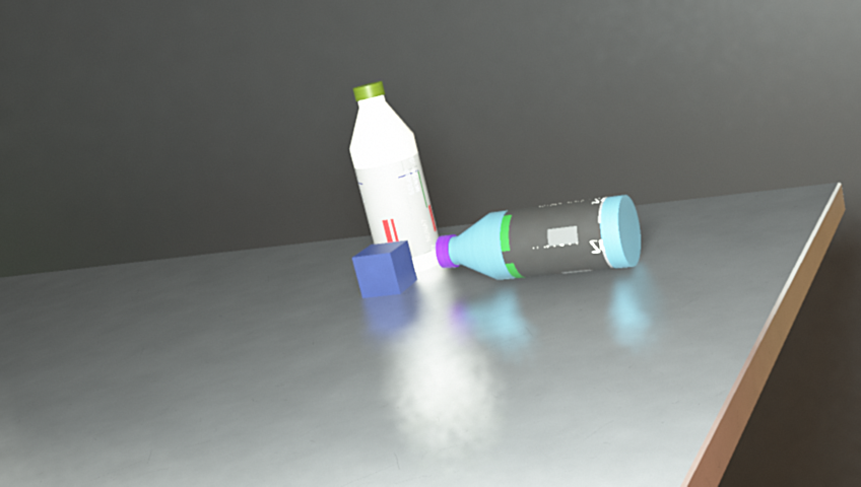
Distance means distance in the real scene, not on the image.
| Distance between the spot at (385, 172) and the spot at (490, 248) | 0.163 metres |
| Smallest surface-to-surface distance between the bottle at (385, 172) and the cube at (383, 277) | 0.022 metres |
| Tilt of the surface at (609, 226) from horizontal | 65 degrees |
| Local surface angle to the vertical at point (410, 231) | 0 degrees |
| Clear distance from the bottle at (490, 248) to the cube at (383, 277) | 0.044 metres |
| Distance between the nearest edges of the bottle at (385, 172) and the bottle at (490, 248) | 0.065 metres |
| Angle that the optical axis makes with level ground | 13 degrees |
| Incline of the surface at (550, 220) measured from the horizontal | 42 degrees |
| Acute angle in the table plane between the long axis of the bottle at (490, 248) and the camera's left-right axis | 25 degrees |
